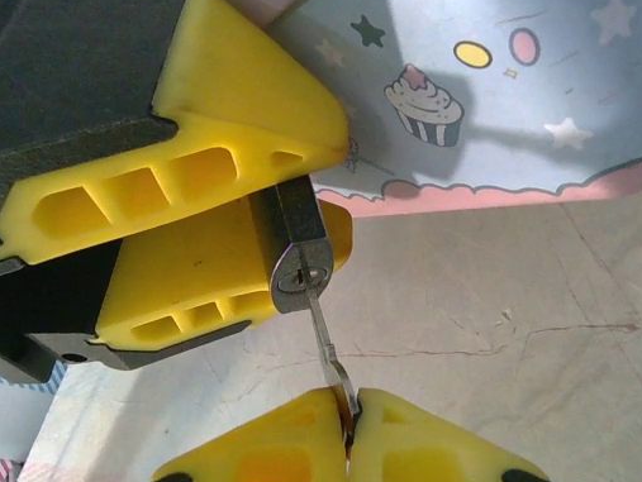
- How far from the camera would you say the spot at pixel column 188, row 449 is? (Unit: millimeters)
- 271 mm.
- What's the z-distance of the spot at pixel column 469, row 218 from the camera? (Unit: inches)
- 6.7 in.
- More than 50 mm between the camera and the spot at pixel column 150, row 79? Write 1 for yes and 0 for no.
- 1
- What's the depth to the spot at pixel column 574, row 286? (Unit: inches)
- 5.1 in.
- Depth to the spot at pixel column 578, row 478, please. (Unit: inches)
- 4.3 in.
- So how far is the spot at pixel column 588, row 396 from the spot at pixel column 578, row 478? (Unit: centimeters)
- 1.8 cm.
